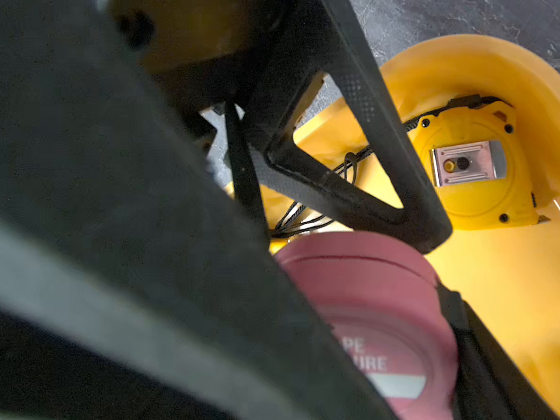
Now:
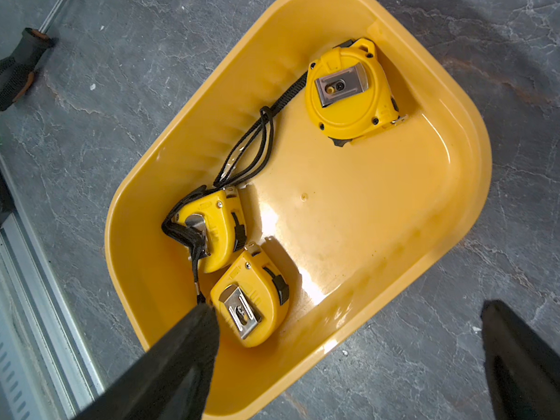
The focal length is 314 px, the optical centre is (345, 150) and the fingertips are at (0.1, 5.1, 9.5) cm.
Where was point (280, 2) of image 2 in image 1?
[411, 52]
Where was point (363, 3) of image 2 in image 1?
[532, 72]
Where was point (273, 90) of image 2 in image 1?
[364, 136]
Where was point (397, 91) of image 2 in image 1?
[535, 180]
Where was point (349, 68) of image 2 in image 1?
[480, 142]
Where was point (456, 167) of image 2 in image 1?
out of view
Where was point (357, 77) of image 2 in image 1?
[489, 158]
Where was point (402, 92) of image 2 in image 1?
[538, 178]
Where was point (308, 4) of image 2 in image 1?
[443, 55]
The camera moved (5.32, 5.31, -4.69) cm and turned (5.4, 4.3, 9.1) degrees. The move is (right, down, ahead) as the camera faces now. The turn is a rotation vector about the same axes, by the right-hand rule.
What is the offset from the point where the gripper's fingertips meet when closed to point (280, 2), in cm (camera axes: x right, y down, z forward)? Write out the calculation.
Same point in image 1: (411, 52)
Lens distortion: small
Corrected for the turn = (411, 52) rotated by (-5.4, -4.3, -9.1) degrees = (372, 77)
Shift in x = 372 - 280 = 92 px
Pixels from centre = 372 - 345 = 27 px
Depth = (focal length * move right - pixels from centre * move ahead) / shift = (314 * 5.32 - 27 * (-4.69)) / 92 = (1670.48 - (-126.63)) / 92 = 1797.11 / 92 = 19.5 cm
Right of the camera: about -4.1 cm
Down from the camera: about -8.7 cm
From the fingertips = (right, down, depth) - fingertips = (-4.1, -8.7, 19.5) - (0.1, 5.1, 9.5) = (-4.2, -13.8, 10.0) cm
Between the fingers? no
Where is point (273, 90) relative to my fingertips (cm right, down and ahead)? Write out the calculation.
Same point in image 1: (364, 136)
Lens distortion: small
Corrected for the turn = (364, 136) rotated by (-5.4, -4.3, -9.1) degrees = (340, 165)
Shift in y = 165 - 90 = 75 px
Pixels from centre = 165 - 150 = 15 px
Depth = (focal length * move down - pixels from centre * move ahead) / shift = (314 * 5.31 - 15 * (-4.69)) / 75 = (1667.34 - (-70.35)) / 75 = 1737.69 / 75 = 23.2 cm
Right of the camera: about -5.3 cm
Down from the camera: about -4.2 cm
From the fingertips = (right, down, depth) - fingertips = (-5.3, -4.2, 23.2) - (0.1, 5.1, 9.5) = (-5.4, -9.3, 13.7) cm
Between the fingers? no
